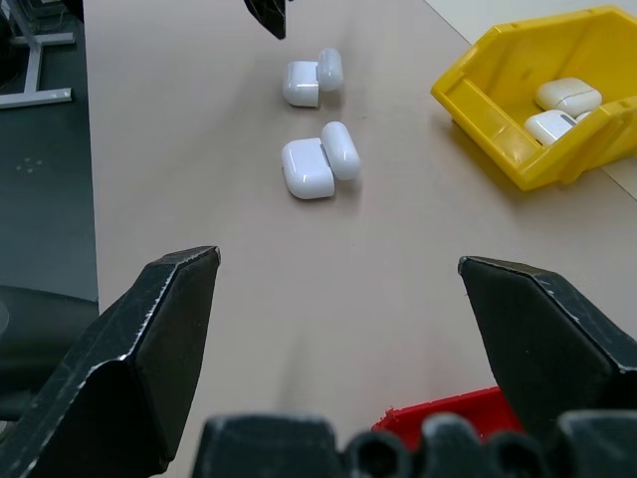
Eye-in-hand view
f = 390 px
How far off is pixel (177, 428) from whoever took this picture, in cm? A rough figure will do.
7 cm
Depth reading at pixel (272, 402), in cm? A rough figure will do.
18 cm
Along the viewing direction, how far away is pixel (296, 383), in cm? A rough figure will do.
18 cm
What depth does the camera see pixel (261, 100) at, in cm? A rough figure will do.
31 cm
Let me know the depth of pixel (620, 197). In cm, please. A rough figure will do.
26 cm
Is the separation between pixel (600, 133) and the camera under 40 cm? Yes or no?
yes
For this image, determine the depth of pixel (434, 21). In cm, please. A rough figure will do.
41 cm
